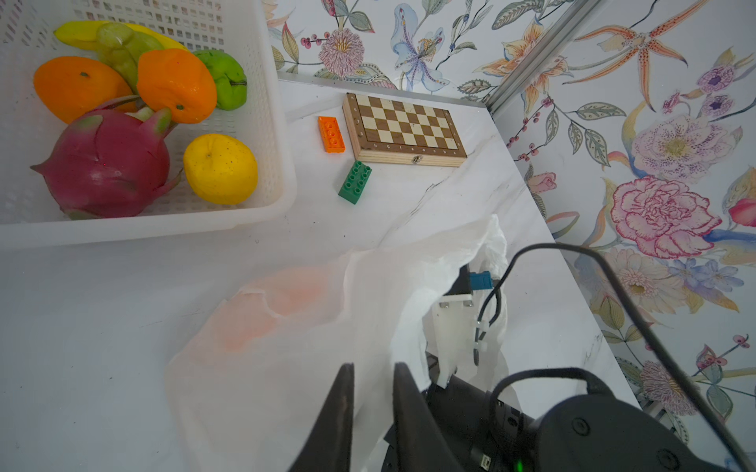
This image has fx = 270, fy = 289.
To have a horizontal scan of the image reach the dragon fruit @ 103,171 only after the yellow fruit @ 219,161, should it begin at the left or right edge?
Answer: right
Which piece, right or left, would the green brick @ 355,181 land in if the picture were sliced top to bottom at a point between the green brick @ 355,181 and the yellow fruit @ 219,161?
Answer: right
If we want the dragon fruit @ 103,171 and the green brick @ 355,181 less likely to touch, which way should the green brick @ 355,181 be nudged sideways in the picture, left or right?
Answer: right
